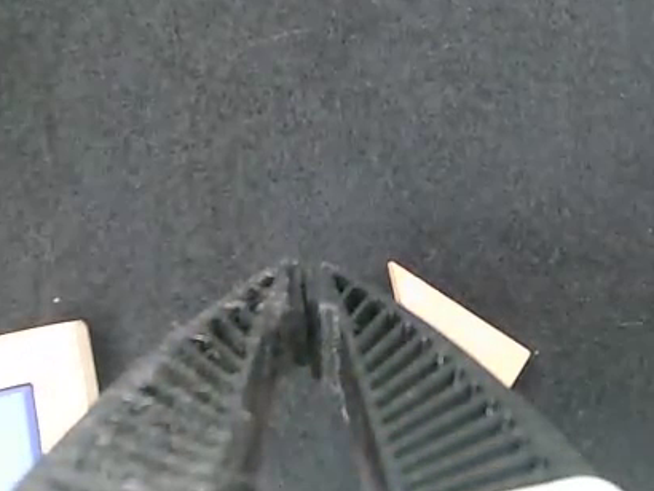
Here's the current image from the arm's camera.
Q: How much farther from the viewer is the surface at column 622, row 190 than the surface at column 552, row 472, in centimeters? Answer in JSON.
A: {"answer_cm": 7.4}
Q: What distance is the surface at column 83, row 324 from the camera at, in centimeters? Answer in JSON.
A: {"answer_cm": 15.5}
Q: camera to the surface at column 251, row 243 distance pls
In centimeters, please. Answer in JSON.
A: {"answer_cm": 15.9}
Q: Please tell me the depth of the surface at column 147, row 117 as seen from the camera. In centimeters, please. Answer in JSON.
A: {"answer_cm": 16.1}
